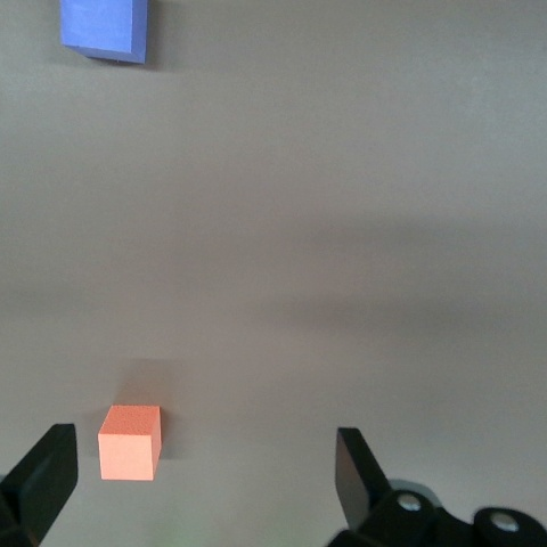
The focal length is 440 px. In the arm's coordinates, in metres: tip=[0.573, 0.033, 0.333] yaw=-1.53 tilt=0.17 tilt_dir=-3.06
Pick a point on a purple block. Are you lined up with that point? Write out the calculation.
Purple block: pixel (104, 27)
Where the gripper would land: (224, 243)
Gap right in the picture ~ -0.097 m
Gap up in the picture ~ 0.200 m
Picture right, in the arm's axes = (cos(yaw), sin(yaw)) = (cos(-1.53), sin(-1.53)) = (0.041, -0.999)
Picture up, in the arm's axes = (-sin(yaw), cos(yaw)) = (0.999, 0.041)
Move = gap right * picture right + gap up * picture up = -0.097 * (0.041, -0.999) + 0.200 * (0.999, 0.041) = (0.196, 0.105) m
New position = tip + move = (0.573, 0.033) + (0.196, 0.105) = (0.769, 0.138) m
Length of the move = sqrt(0.196**2 + 0.105**2) = 0.222 m
Lined up (within 0.02 m)? 0.222 >= 0.02, so no
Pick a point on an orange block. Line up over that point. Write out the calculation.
Orange block: pixel (129, 442)
Where the gripper would land: (224, 243)
Gap right in the picture ~ -0.111 m
Gap up in the picture ~ -0.219 m
Picture right, in the arm's axes = (cos(yaw), sin(yaw)) = (cos(-1.53), sin(-1.53)) = (0.041, -0.999)
Picture up, in the arm's axes = (-sin(yaw), cos(yaw)) = (0.999, 0.041)
Move = gap right * picture right + gap up * picture up = -0.111 * (0.041, -0.999) + (-0.219) * (0.999, 0.041) = (-0.223, 0.102) m
New position = tip + move = (0.573, 0.033) + (-0.223, 0.102) = (0.350, 0.135) m
Length of the move = sqrt((-0.223)**2 + 0.102**2) = 0.245 m
Lined up already (within 0.02 m)? 0.245 >= 0.02, so no
